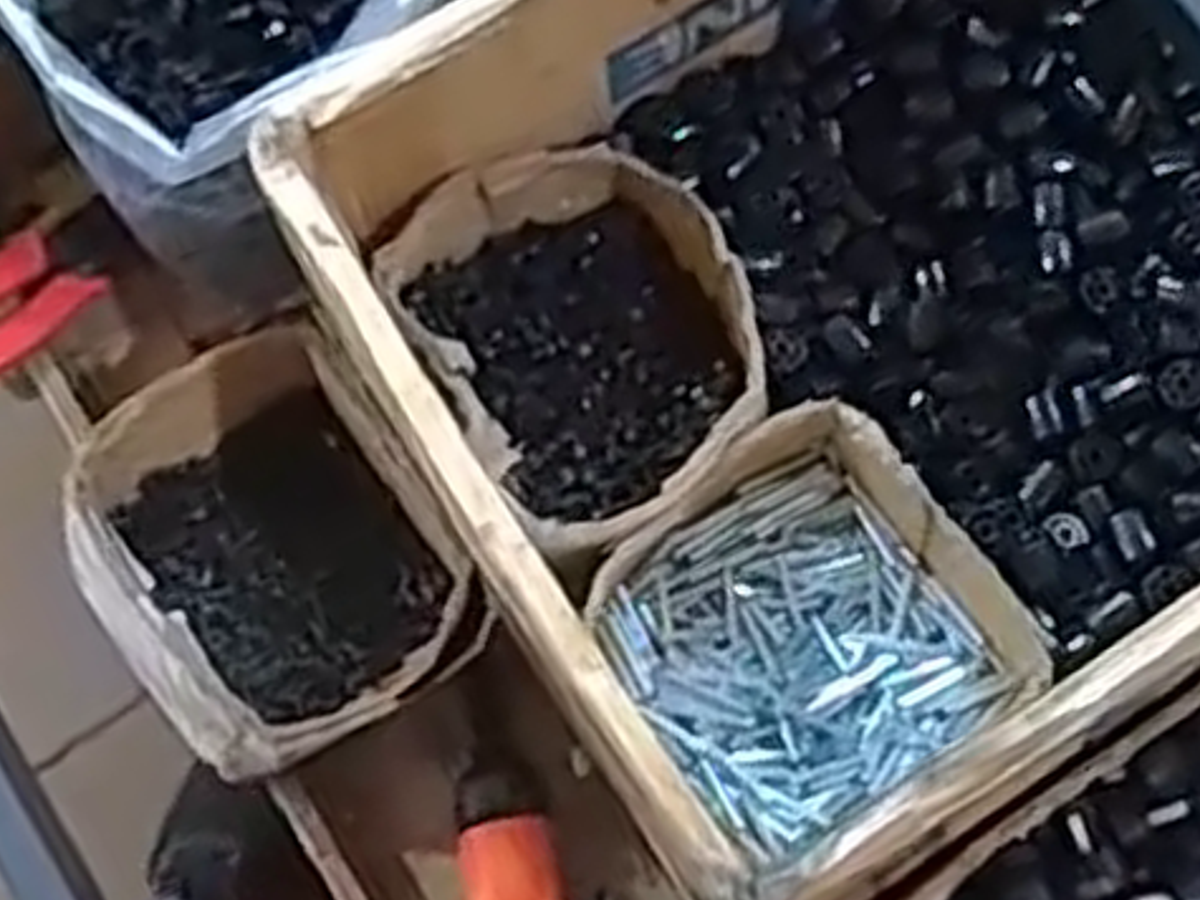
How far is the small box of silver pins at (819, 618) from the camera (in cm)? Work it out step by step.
Edges: (742, 438), (971, 740)
Actual size ≈ 15.7 cm
Apparent size = √((971 - 742)² + (740 - 438)²) = 379 px
Focal length ≈ 1730 px
Distance = focal length × actual size / apparent size = 1730 × 15.7 / 379 = 71.7 cm
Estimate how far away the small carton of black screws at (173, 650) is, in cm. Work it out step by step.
Edges: (161, 377), (368, 728)
Actual size ≈ 17.8 cm
Apparent size = √((368 - 161)² + (728 - 377)²) = 407 px
Distance = focal length × actual size / apparent size = 1730 × 17.8 / 407 = 75.7 cm
